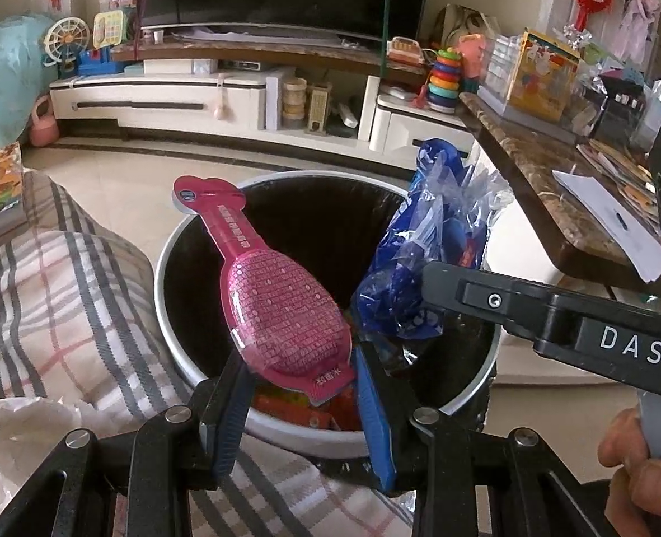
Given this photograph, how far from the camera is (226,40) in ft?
3.545

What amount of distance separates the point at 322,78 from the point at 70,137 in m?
1.280

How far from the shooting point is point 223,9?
1.056m

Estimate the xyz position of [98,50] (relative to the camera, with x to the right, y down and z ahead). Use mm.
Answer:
(-1043, -1011, 1084)

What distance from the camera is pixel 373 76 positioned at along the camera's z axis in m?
1.097

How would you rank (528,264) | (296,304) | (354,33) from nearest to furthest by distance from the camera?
(296,304) → (528,264) → (354,33)

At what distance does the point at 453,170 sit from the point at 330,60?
1124 mm

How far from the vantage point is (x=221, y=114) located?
118.2cm

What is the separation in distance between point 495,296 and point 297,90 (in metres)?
1.246

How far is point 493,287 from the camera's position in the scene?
0.112 m

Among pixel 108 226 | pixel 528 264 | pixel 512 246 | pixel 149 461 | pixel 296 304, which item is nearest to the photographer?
pixel 149 461

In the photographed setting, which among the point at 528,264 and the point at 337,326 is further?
the point at 528,264

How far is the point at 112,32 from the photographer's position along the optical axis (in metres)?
1.074

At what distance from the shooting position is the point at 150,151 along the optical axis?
1273 mm

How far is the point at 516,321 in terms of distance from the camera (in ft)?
0.331

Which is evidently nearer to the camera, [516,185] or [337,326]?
[337,326]

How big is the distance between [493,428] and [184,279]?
0.687 meters

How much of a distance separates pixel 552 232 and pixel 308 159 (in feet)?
3.354

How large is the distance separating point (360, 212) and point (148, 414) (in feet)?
0.689

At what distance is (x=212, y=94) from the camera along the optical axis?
113.4cm

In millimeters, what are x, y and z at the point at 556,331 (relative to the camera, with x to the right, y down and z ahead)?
(60, 17, 77)

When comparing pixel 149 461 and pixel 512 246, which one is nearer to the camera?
pixel 149 461

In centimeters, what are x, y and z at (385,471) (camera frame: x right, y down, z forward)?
(1.3, 4.6, 6.9)
